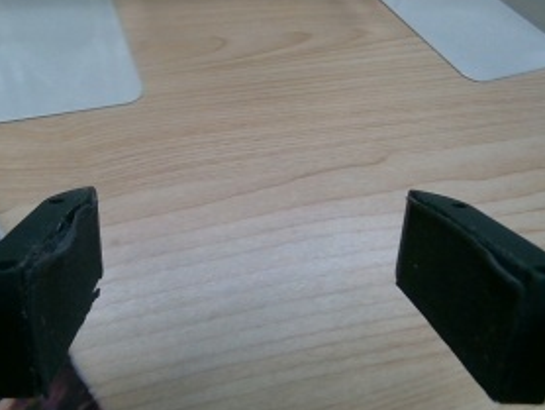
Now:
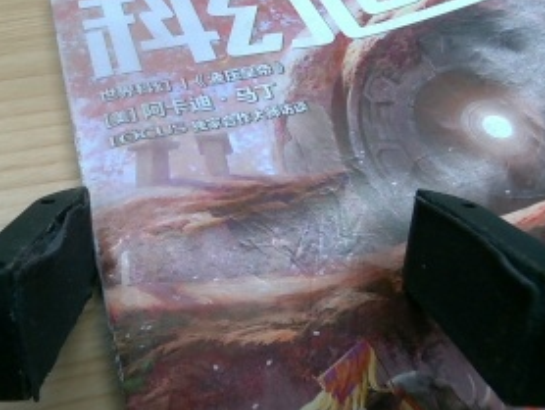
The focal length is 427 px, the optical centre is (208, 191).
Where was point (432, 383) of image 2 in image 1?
out of view
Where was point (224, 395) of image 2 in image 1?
out of view
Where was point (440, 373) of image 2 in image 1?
out of view
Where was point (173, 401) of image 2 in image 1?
out of view
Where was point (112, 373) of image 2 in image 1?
out of view
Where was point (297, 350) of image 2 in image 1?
out of view
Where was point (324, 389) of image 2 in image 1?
out of view
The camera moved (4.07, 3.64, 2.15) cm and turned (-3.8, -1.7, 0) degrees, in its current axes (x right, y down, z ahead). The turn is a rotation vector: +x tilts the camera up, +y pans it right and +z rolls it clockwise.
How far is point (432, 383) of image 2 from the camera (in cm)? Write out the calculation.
Same point in image 1: out of view, so can't triangulate
Depth ≈ 8.3 cm
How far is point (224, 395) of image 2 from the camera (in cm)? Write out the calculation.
Same point in image 1: out of view, so can't triangulate
Depth ≈ 8.0 cm
